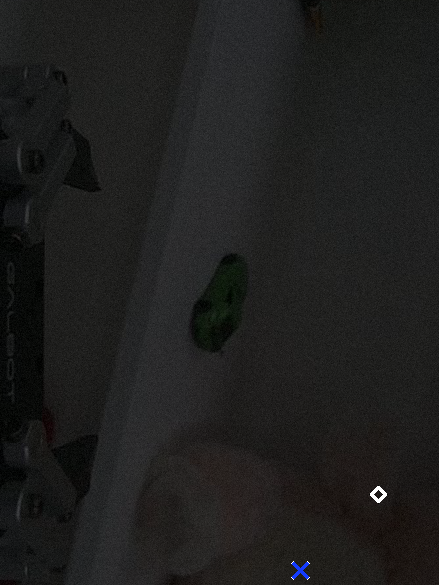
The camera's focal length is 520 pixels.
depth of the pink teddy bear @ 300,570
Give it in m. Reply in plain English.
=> The pink teddy bear @ 300,570 appears at a camera distance of 0.36 m.
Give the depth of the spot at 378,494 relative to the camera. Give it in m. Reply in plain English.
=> The spot at 378,494 appears at a camera distance of 0.40 m.
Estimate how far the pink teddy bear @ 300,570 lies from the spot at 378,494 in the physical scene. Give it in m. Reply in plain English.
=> The direct distance between the spot at 378,494 and the pink teddy bear @ 300,570 works out to 0.08 m.
